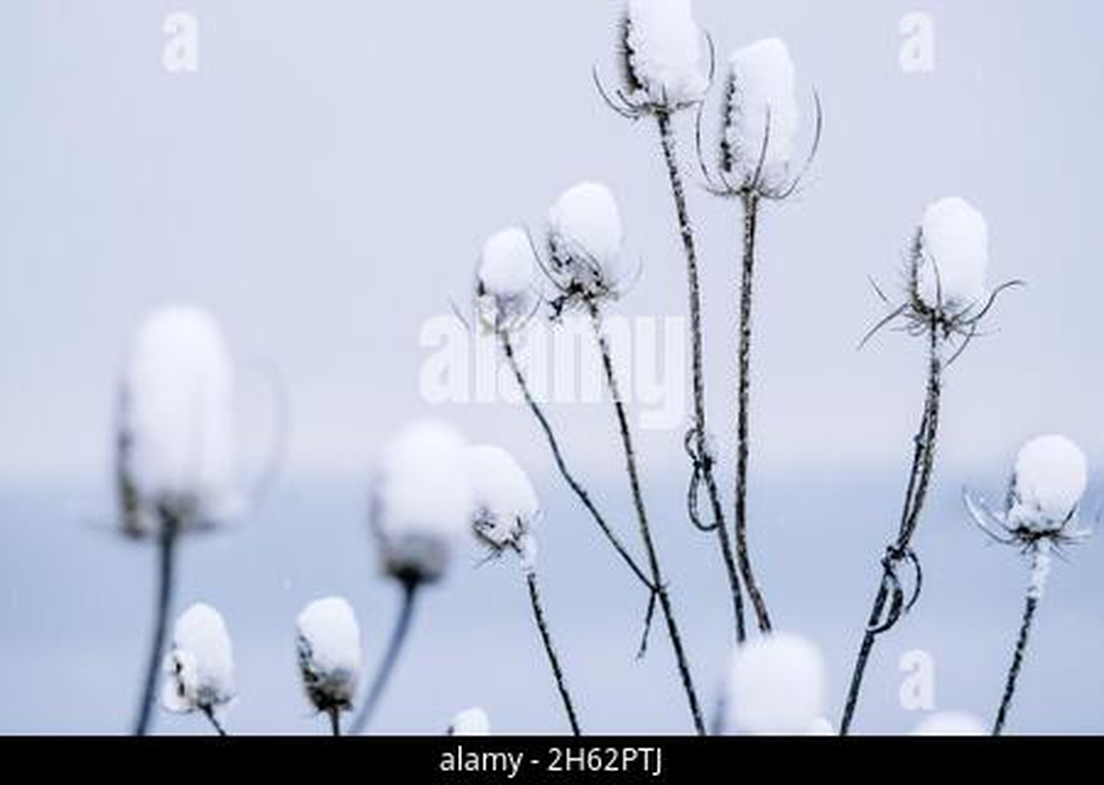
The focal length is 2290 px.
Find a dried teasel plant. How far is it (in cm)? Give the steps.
Position in the image: (948, 334)
Edge pixels: (845, 732), (962, 202)
Span in the image = sqrt((962 - 845)**2 + (732 - 202)**2) = 543 px
True span ~ 30.5 cm
Depth = focal length * true span / span in the image = 2290 * 30.5 / 543 = 128.6 cm
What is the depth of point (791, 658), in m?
0.854
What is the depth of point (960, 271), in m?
1.276
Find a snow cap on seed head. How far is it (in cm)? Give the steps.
Position in the image: (177, 425)
Edge pixels: (172, 523), (180, 307)
Span in the image = sqrt((180 - 172)**2 + (523 - 307)**2) = 216 px
True span ~ 7.2 cm
Depth = focal length * true span / span in the image = 2290 * 7.2 / 216 = 76.3 cm
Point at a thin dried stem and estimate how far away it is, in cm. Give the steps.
Position in the image: (700, 369)
Edge pixels: (666, 114), (739, 639)
Span in the image = sqrt((739 - 666)**2 + (639 - 114)**2) = 530 px
True span ~ 28.3 cm
Depth = focal length * true span / span in the image = 2290 * 28.3 / 530 = 122.3 cm
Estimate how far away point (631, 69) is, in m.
1.313
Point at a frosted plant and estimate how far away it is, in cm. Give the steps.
Position in the image: (751, 182)
Edge pixels: (761, 40), (761, 629)
Span in the image = 629 - 40 = 589 px
True span ~ 32.7 cm
Depth = focal length * true span / span in the image = 2290 * 32.7 / 589 = 127.1 cm
